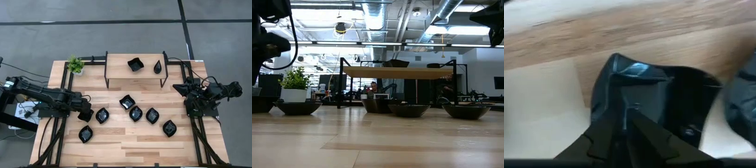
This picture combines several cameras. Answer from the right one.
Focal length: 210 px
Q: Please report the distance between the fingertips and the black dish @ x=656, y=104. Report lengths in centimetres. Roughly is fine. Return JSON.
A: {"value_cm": 4}
